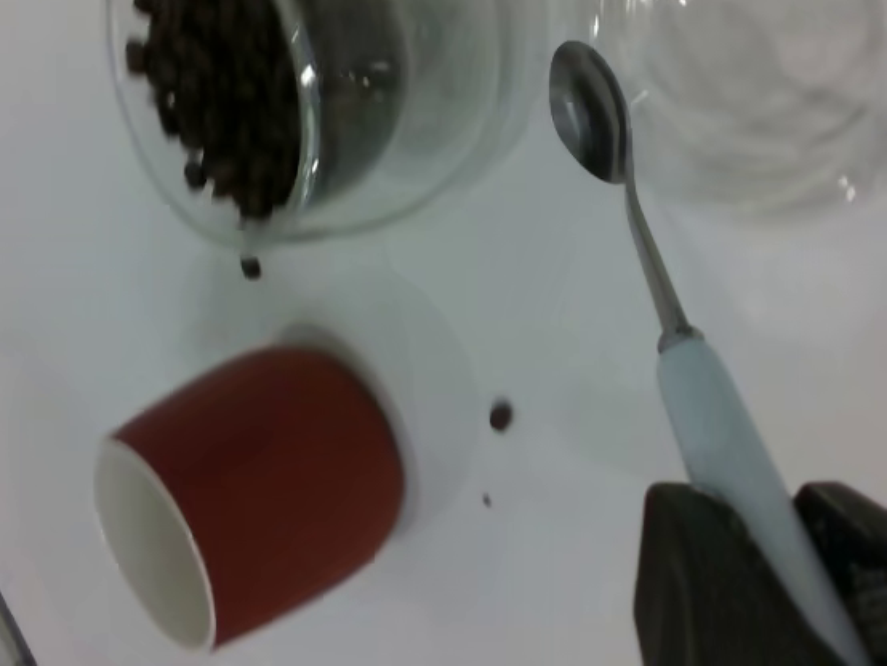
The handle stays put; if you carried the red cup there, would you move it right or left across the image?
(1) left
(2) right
2
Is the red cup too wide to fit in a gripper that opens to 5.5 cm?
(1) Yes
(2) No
1
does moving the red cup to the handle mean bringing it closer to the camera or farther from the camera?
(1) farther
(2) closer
2
